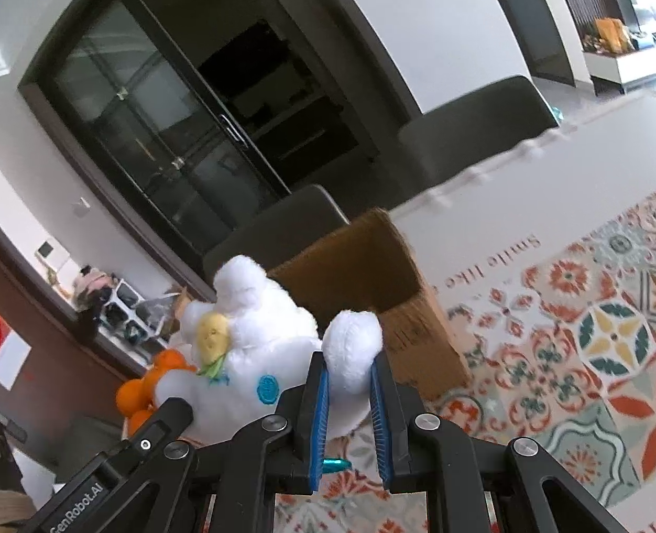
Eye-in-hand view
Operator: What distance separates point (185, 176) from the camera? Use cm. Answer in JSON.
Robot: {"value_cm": 153.5}
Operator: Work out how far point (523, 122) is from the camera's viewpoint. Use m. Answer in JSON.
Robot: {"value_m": 0.559}
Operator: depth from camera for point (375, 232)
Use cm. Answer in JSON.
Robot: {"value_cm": 35.6}
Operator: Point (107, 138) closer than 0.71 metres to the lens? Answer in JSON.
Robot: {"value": false}
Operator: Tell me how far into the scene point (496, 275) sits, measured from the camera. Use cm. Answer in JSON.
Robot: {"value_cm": 37.7}
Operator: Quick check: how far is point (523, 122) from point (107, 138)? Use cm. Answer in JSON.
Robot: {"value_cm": 184.5}
